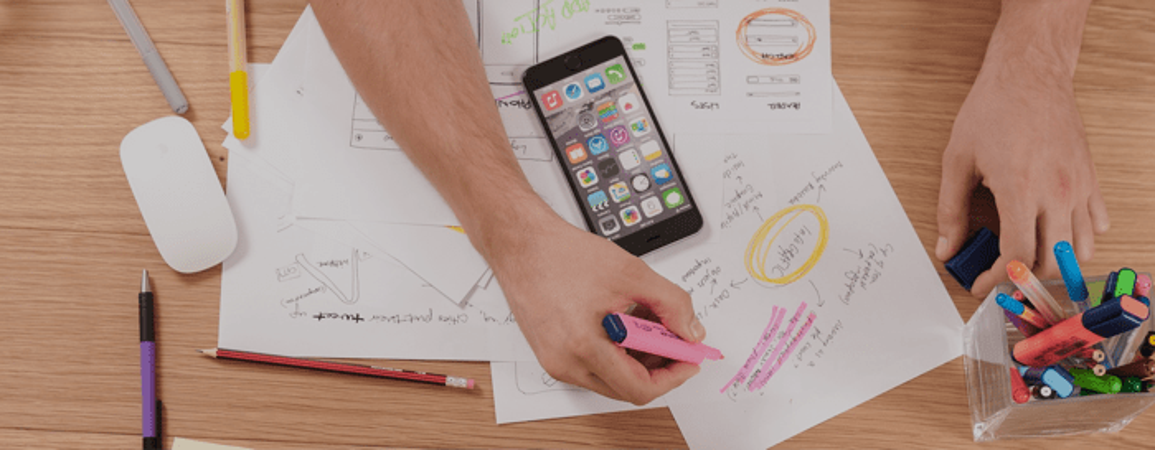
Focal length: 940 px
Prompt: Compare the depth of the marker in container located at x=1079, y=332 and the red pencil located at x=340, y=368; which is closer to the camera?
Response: The marker in container.

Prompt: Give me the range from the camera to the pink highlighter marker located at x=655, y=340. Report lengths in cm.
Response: About 59.0 cm.

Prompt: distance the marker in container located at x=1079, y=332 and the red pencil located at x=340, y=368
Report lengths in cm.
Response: About 47.3 cm.

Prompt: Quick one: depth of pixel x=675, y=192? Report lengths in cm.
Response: About 67.3 cm.

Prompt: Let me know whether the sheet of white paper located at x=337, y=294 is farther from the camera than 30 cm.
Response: Yes.

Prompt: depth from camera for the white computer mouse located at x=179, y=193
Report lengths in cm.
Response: About 67.1 cm.

